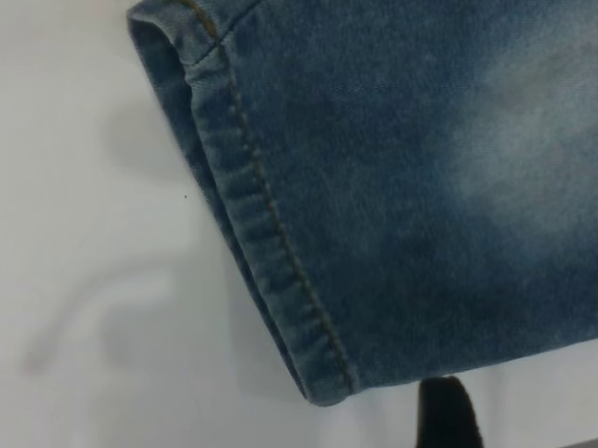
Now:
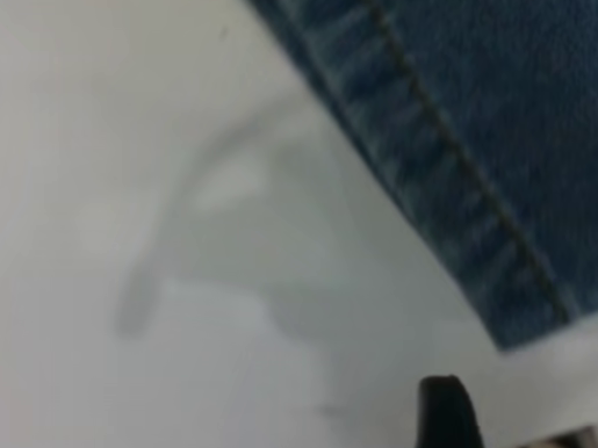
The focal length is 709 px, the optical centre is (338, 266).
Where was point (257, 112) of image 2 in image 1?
[219, 250]
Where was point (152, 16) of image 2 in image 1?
[170, 178]
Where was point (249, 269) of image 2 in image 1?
[183, 354]
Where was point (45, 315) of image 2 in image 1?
[20, 358]
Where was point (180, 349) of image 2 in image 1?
[113, 405]
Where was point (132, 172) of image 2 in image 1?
[124, 269]
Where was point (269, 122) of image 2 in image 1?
[225, 258]
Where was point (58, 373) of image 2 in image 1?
[11, 406]
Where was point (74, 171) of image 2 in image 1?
[83, 260]
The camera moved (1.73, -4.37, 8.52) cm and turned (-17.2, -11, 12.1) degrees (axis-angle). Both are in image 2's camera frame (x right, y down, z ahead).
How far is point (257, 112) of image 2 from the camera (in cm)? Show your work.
Match in image 1: (219, 250)
Lens distortion: small
Without the rotation = (219, 250) rotated by (17.2, 11, -12.1) degrees = (330, 44)
Parallax in x = 330 − 257 = 73 px
Pixels from centre = 330 − 338 = -8 px
Depth = (focal length × move right − pixels from centre × move ahead) ÷ parallax = (709 × 1.73 − (-8) × 8.52) ÷ 73 = (1226.57 − (-68.16)) ÷ 73 = 1294.73 ÷ 73 = 17.7 cm
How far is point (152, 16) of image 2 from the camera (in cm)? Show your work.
Match in image 1: (170, 178)
Lens distortion: small
Without the rotation = (170, 178) rotated by (17.2, 11, -12.1) degrees = (263, -20)
Parallax in x = 263 − 152 = 111 px
Pixels from centre = 263 − 338 = -75 px
Depth = (focal length × move right − pixels from centre × move ahead) ÷ parallax = (709 × 1.73 − (-75) × 8.52) ÷ 111 = (1226.57 − (-639)) ÷ 111 = 1865.57 ÷ 111 = 16.8 cm
